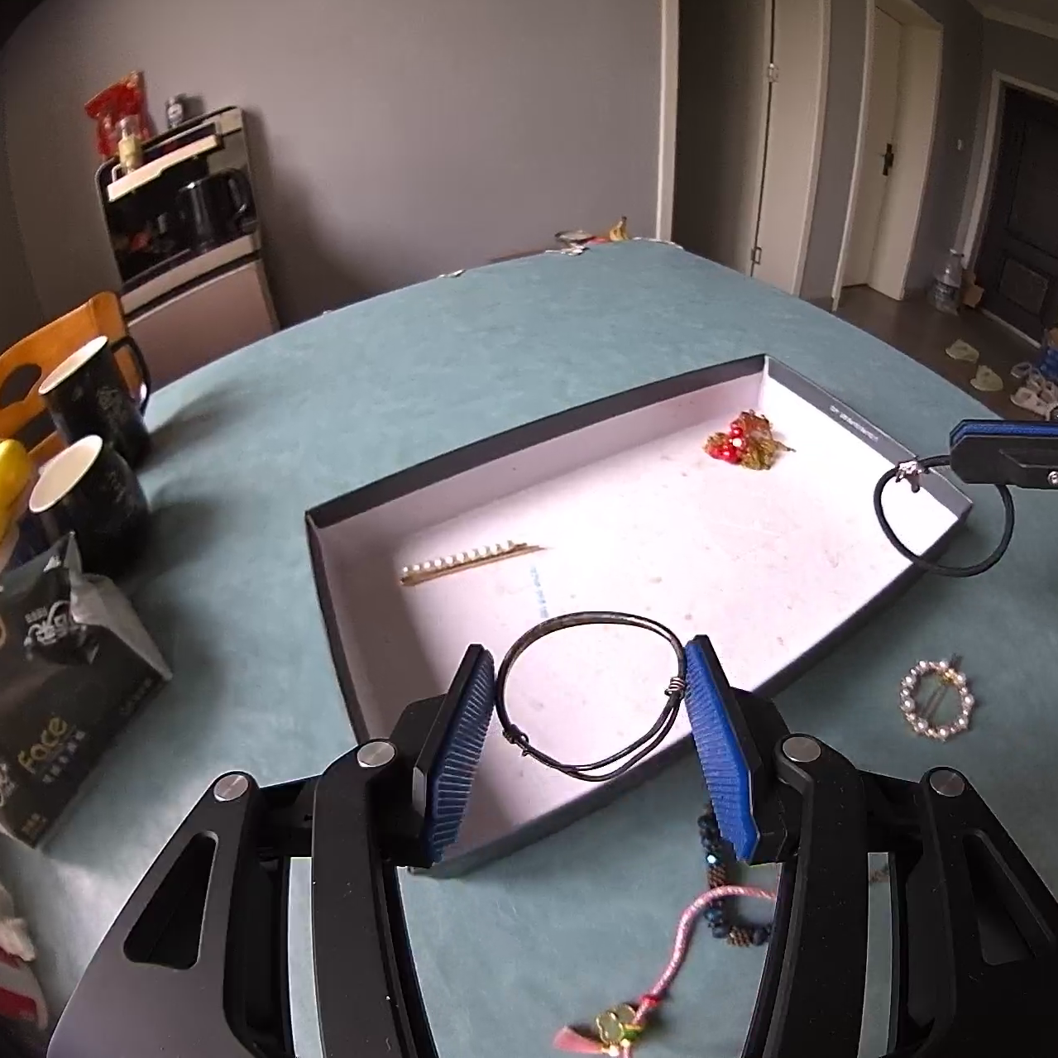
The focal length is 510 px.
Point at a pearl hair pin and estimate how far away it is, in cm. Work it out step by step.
Pixel: (471, 560)
Edge pixels: (400, 579), (527, 542)
Size in the image = √((527 - 400)² + (579 - 542)²) = 132 px
True size ≈ 6.5 cm
Depth = focal length × true size / size in the image = 510 × 6.5 / 132 = 25.1 cm
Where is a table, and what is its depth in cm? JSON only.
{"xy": [467, 372], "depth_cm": 37.5}
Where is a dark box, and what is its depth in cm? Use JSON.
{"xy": [327, 596], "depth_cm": 19.2}
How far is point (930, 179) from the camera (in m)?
2.058
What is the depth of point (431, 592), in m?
0.228
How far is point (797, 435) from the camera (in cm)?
31.1
